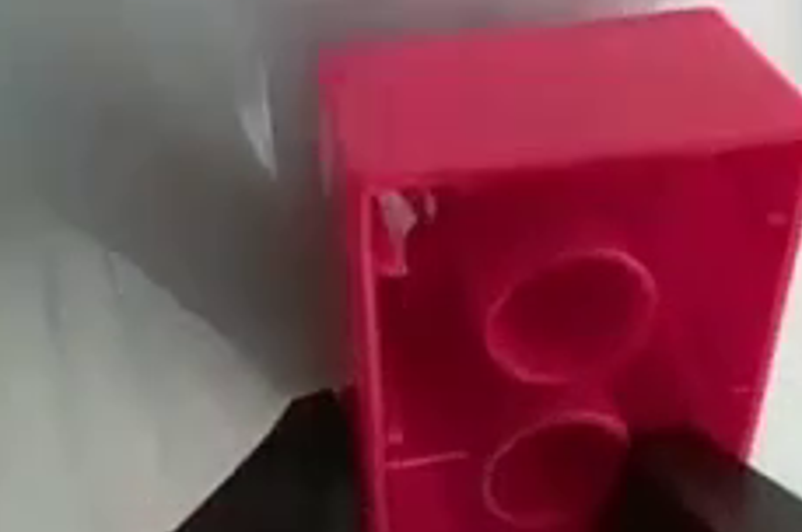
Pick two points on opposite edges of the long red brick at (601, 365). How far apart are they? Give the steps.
Actual span ~ 3.2 cm
Endpoints: (356, 391), (771, 348)
Span in pixels = sqrt((771 - 356)**2 + (391 - 348)**2) = 417 px
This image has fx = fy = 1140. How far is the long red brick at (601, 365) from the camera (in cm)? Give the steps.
Depth = focal length * actual span / span in pixels = 1140 * 3.2 / 417 = 8.7 cm
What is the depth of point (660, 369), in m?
0.086
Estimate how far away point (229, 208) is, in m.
0.100
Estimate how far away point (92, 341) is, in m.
0.104
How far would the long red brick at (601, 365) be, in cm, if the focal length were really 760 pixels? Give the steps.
Depth = focal length * actual span / span in pixels = 760 * 3.2 / 417 = 5.8 cm
